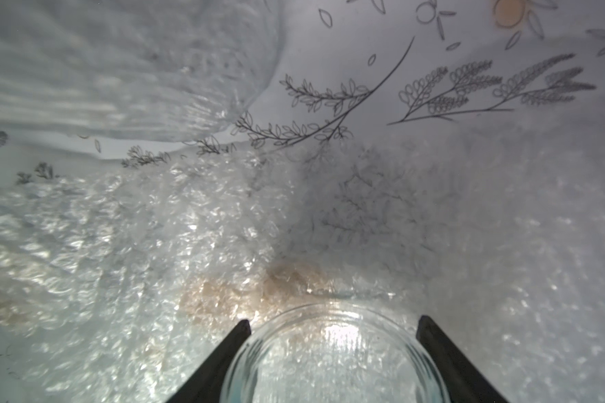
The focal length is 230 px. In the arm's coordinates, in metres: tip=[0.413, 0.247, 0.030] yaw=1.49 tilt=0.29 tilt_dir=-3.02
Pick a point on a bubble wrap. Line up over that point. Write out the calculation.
Bubble wrap: pixel (489, 224)
Going straight down, the gripper lands at: (334, 312)
Gap right in the picture ~ 0.065 m
Gap up in the picture ~ 0.040 m
Picture right, in the arm's axes = (cos(yaw), sin(yaw)) = (cos(1.49), sin(1.49)) = (0.081, 0.997)
Picture up, in the arm's axes = (-sin(yaw), cos(yaw)) = (-0.997, 0.081)
Move = gap right * picture right + gap up * picture up = 0.065 * (0.081, 0.997) + 0.040 * (-0.997, 0.081) = (-0.035, 0.068) m
New position = tip + move = (0.413, 0.247) + (-0.035, 0.068) = (0.378, 0.315) m
Length of the move = sqrt((-0.035)**2 + 0.068**2) = 0.076 m
Already lined up (within 0.02 m)? 0.076 >= 0.02, so no
